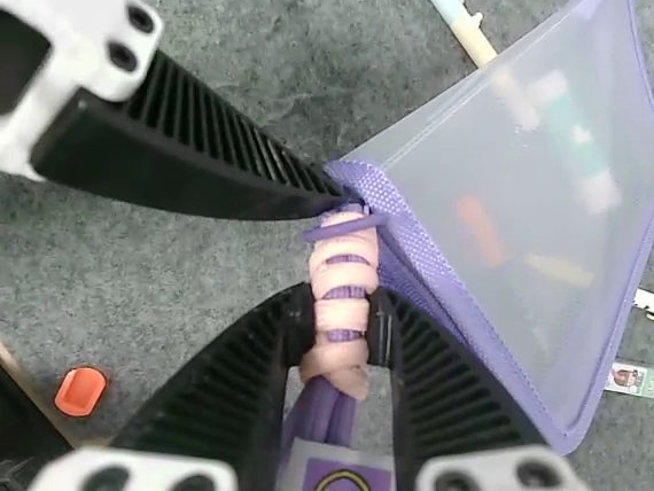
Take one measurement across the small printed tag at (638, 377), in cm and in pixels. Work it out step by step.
True size ≈ 1.6 cm
Edge pixels: (635, 396), (641, 366)
Size in pixels = √((641 − 635)² + (396 − 366)²) = 31 px
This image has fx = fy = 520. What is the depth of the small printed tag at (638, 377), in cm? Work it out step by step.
Depth = focal length × true size ÷ size in pixels = 520 × 1.6 ÷ 31 = 26.8 cm
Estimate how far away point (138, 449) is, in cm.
7.5
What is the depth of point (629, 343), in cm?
30.4
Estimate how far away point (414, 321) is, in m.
0.117
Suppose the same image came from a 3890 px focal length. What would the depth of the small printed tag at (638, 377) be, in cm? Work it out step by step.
Depth = focal length × true size ÷ size in pixels = 3890 × 1.6 ÷ 31 = 200.8 cm
